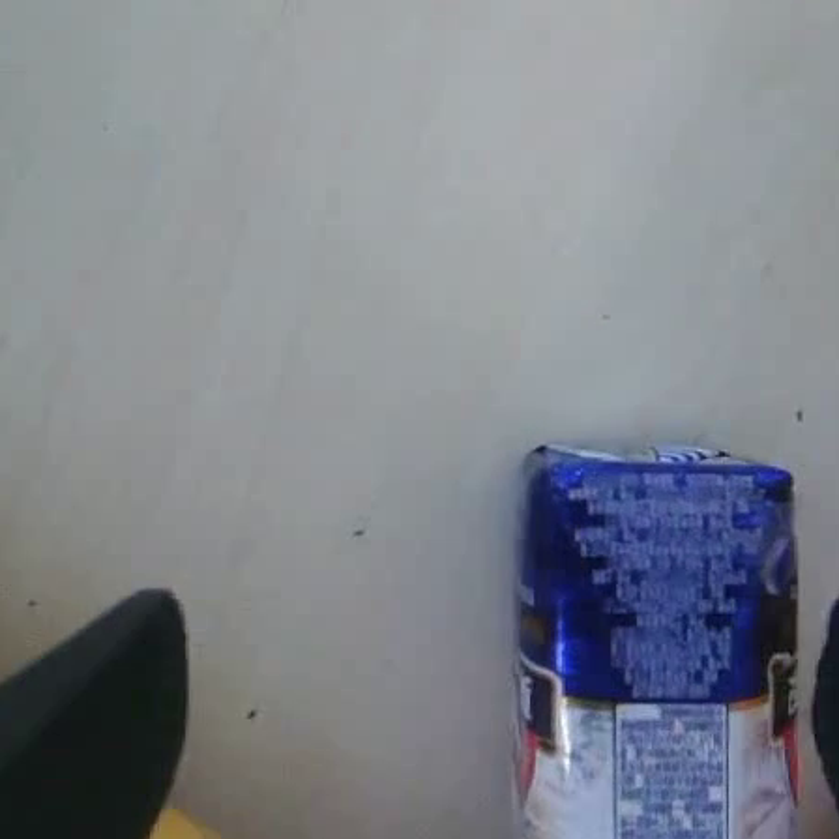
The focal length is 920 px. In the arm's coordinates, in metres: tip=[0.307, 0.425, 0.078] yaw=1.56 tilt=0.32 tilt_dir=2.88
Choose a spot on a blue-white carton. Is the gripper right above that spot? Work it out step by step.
Blue-white carton: at (662, 654)
Going straight down, the gripper lands at: (480, 549)
Offset right in the picture ≈ 0.024 m
Offset up in the picture ≈ -0.006 m
Picture right, in the arm's axes = (cos(yaw), sin(yaw)) = (cos(1.56), sin(1.56)) = (0.011, 1.000)
Picture up, in the arm's axes = (-sin(yaw), cos(yaw)) = (-1.000, 0.011)
Move = offset right * picture right + offset up * picture up = 0.024 * (0.011, 1.000) + (-0.006) * (-1.000, 0.011) = (0.006, 0.024) m
Target = tip + move = (0.307, 0.425) + (0.006, 0.024) = (0.313, 0.449) m
Distance to move = sqrt(0.006^2 + 0.024^2) = 0.025 m
Lined up (within 0.02 m)? 0.025 >= 0.02, so no
